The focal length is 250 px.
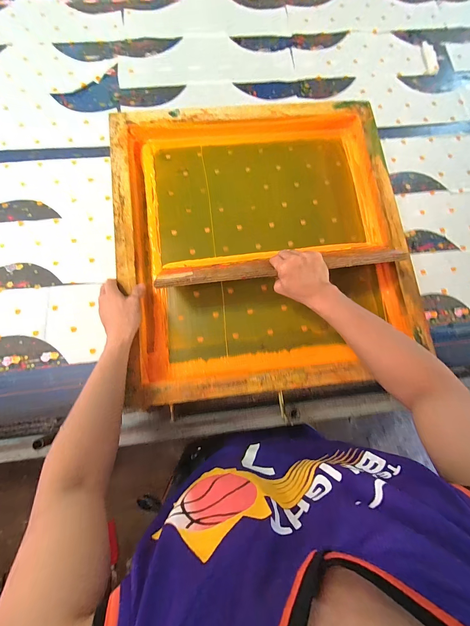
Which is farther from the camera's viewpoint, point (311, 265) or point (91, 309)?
point (91, 309)

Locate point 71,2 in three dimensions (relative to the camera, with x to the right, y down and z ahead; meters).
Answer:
(-0.462, -0.876, 0.716)

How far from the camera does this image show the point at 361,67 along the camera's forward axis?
0.701 m

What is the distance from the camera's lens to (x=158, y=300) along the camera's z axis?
553 mm

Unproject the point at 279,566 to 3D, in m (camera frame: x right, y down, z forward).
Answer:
(0.032, 0.183, 0.183)

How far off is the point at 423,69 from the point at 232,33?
536 mm

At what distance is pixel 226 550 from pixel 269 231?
0.558 m

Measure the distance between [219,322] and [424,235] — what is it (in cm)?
53.4

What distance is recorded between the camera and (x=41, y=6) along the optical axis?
0.709 m

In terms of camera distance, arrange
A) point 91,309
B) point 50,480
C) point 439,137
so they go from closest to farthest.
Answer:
point 50,480 → point 91,309 → point 439,137

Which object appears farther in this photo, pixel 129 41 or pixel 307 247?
pixel 129 41

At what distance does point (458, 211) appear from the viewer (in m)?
0.618

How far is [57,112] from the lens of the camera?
2.093 feet

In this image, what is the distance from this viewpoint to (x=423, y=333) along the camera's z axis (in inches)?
20.54

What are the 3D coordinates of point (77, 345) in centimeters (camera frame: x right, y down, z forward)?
(-33.0, 6.8, 53.1)

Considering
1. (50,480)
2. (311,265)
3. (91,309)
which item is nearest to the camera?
(50,480)

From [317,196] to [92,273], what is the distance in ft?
1.821

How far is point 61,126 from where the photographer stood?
2.073 feet

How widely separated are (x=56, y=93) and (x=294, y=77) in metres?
0.626

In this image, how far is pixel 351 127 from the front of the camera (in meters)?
0.623

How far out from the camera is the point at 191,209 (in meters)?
0.602

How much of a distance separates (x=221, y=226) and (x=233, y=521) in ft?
1.777

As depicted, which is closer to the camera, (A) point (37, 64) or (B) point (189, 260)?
(B) point (189, 260)
